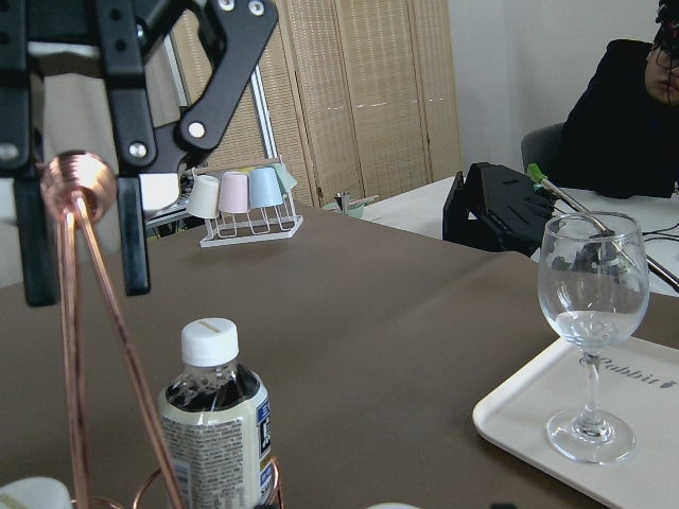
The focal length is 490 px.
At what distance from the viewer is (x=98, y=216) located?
0.518 ft

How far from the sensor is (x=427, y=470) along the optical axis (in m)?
0.426

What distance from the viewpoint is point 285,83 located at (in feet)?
6.010

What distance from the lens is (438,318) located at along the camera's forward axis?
0.666 metres

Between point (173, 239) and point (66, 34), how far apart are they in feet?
3.837

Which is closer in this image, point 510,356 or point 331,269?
point 510,356

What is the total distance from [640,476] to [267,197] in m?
0.872

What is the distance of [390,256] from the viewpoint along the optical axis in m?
0.906

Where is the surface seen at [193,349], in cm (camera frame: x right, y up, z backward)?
(-7.8, -5.1, -26.0)

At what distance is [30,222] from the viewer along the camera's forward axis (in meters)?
0.155

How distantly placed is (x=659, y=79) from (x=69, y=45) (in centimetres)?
136.3

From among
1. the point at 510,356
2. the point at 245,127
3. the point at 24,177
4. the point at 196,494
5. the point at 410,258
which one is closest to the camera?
the point at 24,177

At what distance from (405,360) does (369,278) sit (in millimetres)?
259

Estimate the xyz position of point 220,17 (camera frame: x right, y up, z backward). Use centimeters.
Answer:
(-4.4, 8.5, -17.7)

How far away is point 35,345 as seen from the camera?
0.811m

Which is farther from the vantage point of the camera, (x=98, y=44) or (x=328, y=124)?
(x=328, y=124)

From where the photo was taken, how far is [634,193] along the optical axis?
1314 mm

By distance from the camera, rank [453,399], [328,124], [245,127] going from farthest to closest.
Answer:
[328,124] → [245,127] → [453,399]

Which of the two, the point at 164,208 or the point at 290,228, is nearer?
the point at 164,208

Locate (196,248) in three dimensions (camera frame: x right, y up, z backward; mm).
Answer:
(-340, 10, -1159)

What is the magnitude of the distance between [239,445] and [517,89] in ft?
9.795

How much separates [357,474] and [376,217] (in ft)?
3.579

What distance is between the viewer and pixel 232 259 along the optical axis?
1.041 metres
